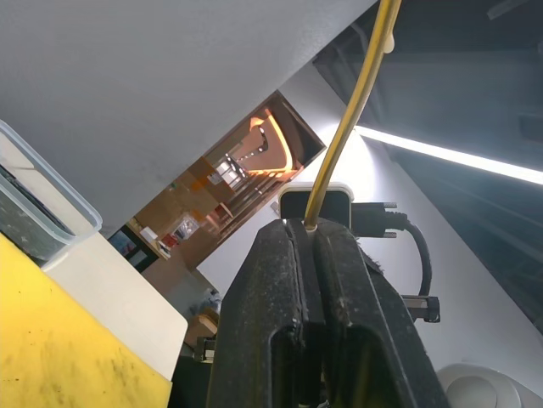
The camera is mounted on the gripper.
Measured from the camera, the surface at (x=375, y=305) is 6.1 cm away.
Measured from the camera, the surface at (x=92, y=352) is 32.6 cm away.
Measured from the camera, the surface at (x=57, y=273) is 40.1 cm away.
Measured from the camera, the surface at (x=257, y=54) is 95.1 cm away.
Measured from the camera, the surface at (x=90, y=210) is 49.6 cm away.
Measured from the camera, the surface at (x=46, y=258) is 37.7 cm away.
